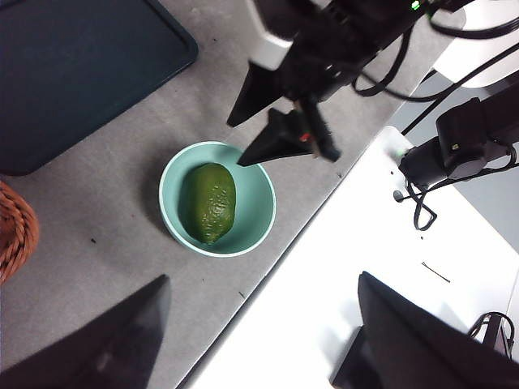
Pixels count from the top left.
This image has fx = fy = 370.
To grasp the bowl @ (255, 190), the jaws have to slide left.
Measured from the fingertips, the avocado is 24.9cm away.
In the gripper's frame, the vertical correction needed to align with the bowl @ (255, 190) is 6.7cm down.
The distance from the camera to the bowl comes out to 40.8cm.
